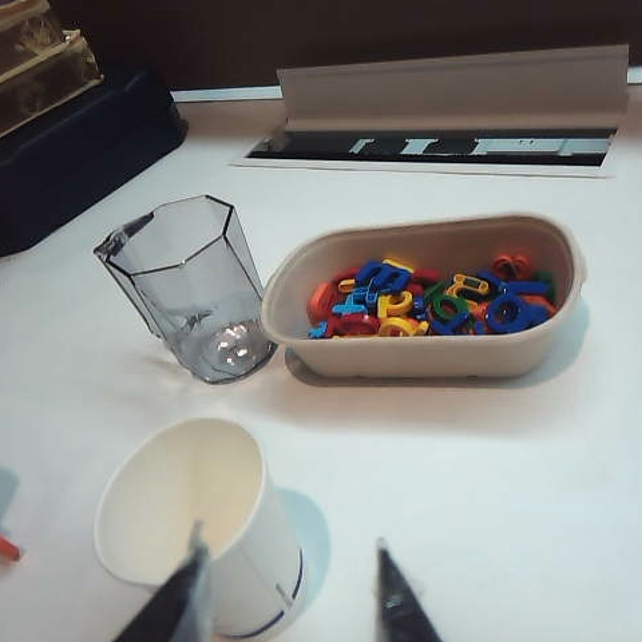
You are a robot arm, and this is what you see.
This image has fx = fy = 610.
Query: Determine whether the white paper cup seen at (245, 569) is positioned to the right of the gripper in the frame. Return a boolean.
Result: False
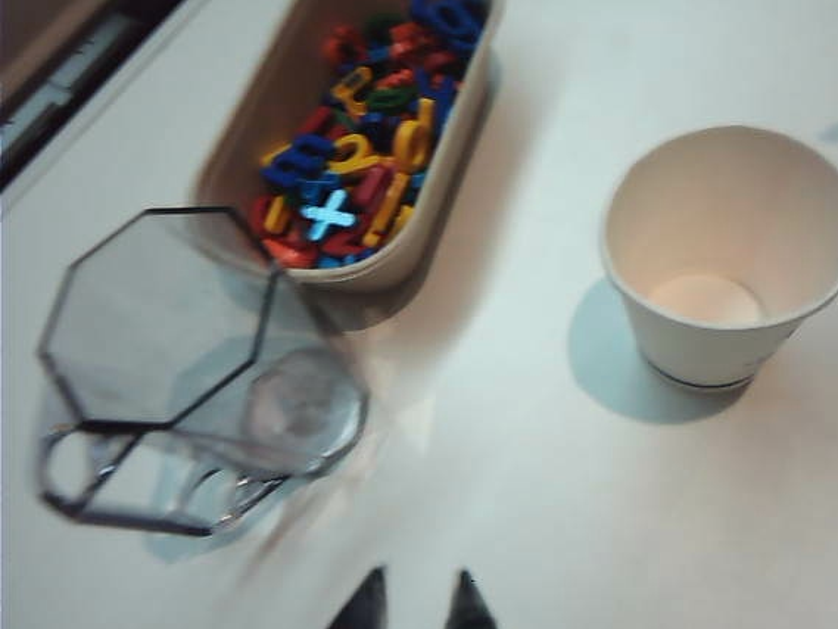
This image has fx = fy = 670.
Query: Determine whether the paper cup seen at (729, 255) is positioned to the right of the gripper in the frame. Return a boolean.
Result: True
